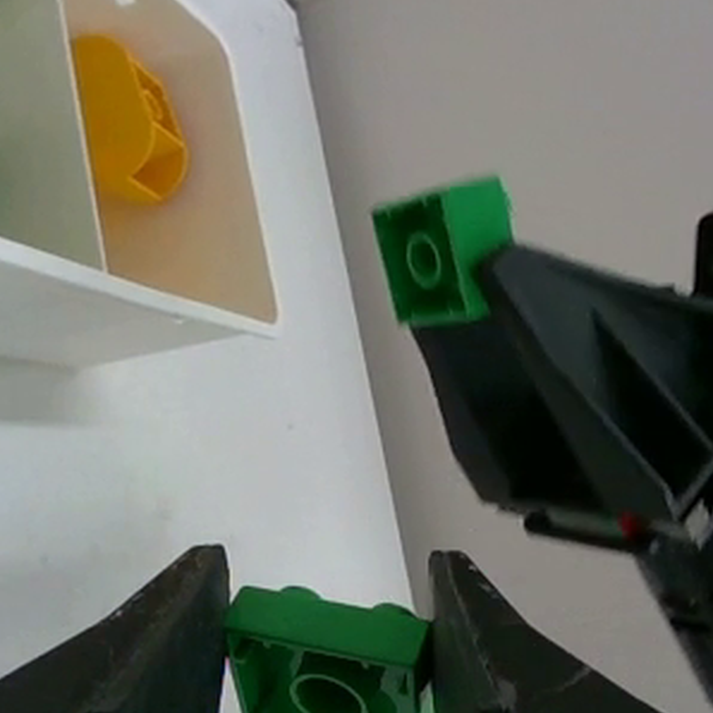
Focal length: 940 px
How much is the width of the green lego @ (446, 233)?
=> Approximately 1.2 inches.
